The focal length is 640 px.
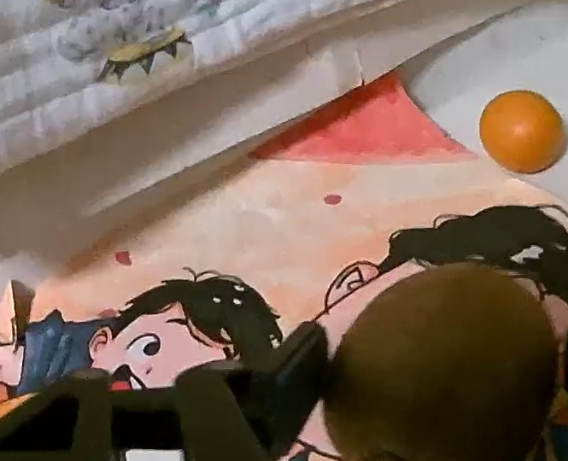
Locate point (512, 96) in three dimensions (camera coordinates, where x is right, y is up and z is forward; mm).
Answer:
(89, 53, 234)

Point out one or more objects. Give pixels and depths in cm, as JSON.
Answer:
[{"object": "brown kiwi", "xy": [441, 373], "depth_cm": 12.9}]

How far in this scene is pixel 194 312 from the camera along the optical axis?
0.246 m

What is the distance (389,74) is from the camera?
290 millimetres

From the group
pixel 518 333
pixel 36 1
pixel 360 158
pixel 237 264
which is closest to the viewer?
pixel 518 333

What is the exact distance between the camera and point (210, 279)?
0.841 feet

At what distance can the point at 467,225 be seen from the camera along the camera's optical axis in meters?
0.232

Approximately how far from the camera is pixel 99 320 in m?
0.257

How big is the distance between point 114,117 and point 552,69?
0.702 ft

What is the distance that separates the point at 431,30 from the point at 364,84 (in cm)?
4.1

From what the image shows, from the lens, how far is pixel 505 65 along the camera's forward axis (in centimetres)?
30.3

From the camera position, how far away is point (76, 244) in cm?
27.0

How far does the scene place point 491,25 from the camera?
29.9cm

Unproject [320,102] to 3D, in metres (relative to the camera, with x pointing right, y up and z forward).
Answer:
(0.015, 0.055, 0.270)

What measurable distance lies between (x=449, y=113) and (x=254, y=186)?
0.327 ft

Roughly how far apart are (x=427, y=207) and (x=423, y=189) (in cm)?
1.2

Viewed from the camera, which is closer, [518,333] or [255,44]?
[518,333]

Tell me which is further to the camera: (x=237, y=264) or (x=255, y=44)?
(x=237, y=264)
